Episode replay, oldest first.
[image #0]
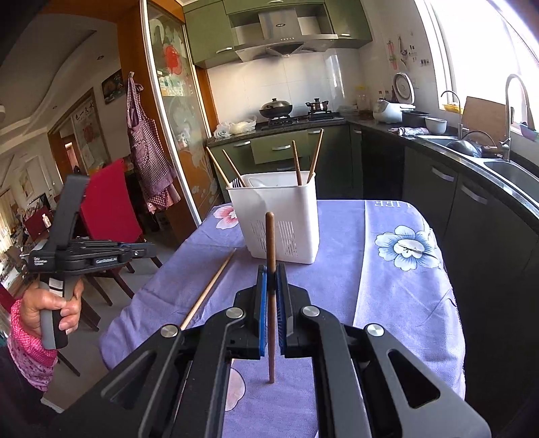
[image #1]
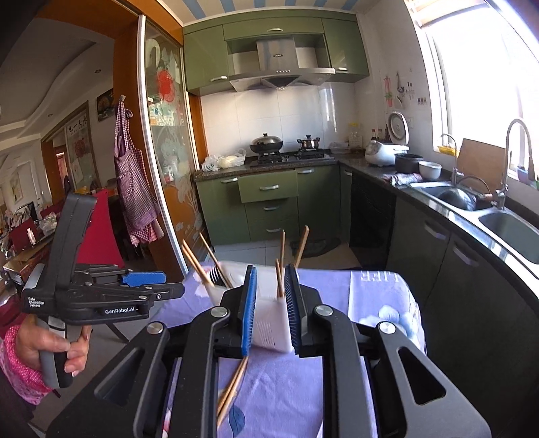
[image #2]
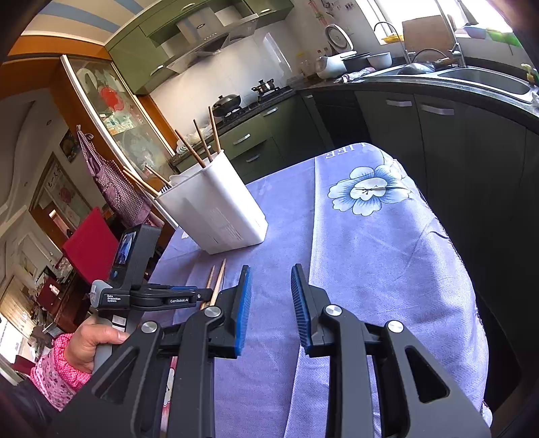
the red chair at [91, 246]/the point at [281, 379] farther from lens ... red chair at [91, 246]
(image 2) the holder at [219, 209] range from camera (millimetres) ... 306
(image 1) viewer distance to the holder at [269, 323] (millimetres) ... 286
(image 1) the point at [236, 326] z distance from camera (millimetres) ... 77
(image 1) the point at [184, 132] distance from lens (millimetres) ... 1600
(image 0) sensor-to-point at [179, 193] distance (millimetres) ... 1404
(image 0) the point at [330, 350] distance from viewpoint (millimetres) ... 53
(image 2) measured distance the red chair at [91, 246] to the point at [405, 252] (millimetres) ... 1424
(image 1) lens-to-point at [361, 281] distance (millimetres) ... 465
